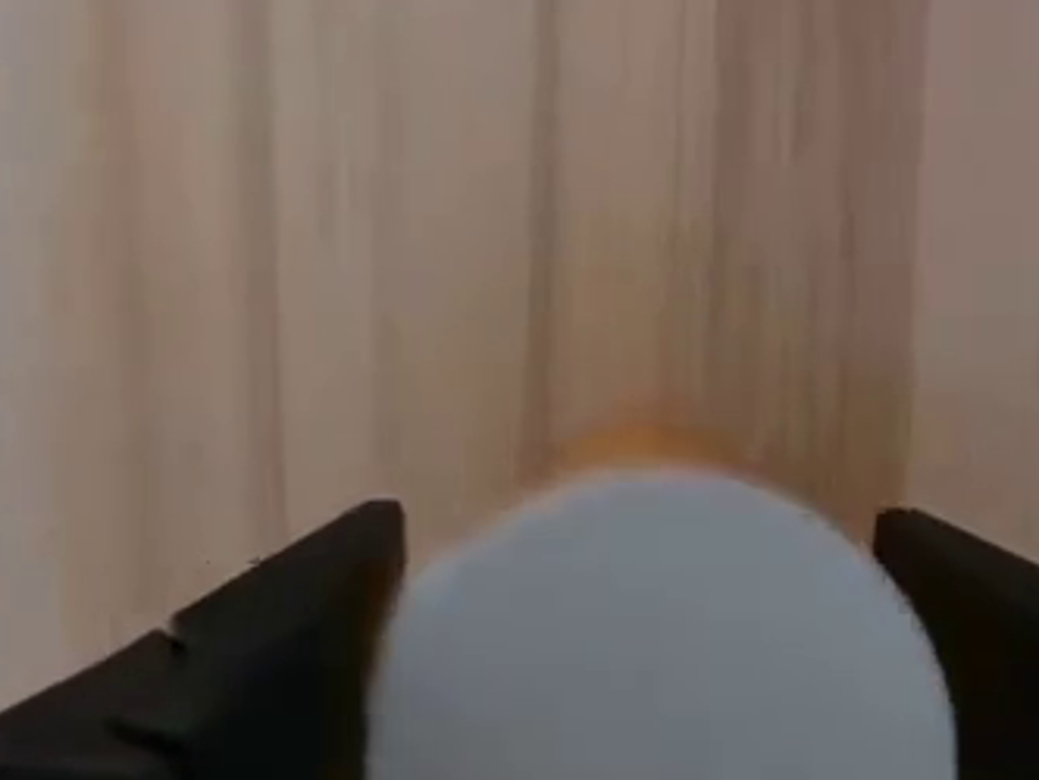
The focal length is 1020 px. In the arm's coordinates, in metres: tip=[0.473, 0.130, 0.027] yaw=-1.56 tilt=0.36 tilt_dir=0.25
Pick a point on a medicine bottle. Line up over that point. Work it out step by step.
Medicine bottle: pixel (652, 690)
Going straight down, the gripper lands at: (661, 563)
Gap right in the image ≈ -0.001 m
Gap up in the image ≈ -0.003 m
Image right, in the arm's axes = (cos(yaw), sin(yaw)) = (cos(-1.56), sin(-1.56)) = (0.011, -1.000)
Image up, in the arm's axes = (-sin(yaw), cos(yaw)) = (1.000, 0.011)
Move = gap right × image right + gap up × image up = -0.001 × (0.011, -1.000) + (-0.003) × (1.000, 0.011) = (-0.003, 0.001) m
Goal = tip + move = (0.473, 0.130) + (-0.003, 0.001) = (0.470, 0.131) m
Distance to move = √((-0.003)² + 0.001²) = 0.003 m
Lined up before the move (within 0.02 m)? 0.003 < 0.02, so yes
